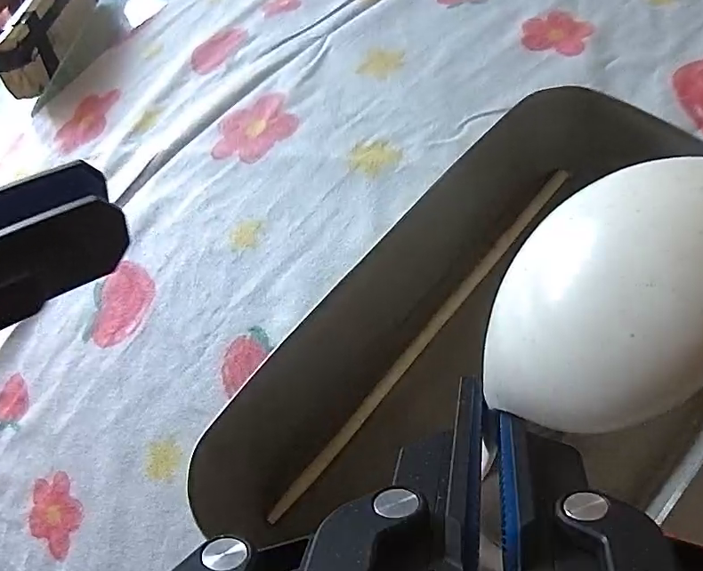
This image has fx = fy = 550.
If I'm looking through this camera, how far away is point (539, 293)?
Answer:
9.6 centimetres
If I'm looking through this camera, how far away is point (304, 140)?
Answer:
29.0 centimetres
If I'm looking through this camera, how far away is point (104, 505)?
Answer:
22.8 centimetres
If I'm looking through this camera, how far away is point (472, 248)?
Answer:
21.7 centimetres
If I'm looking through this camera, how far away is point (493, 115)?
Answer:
25.9 centimetres
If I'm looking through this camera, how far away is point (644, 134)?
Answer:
17.4 centimetres
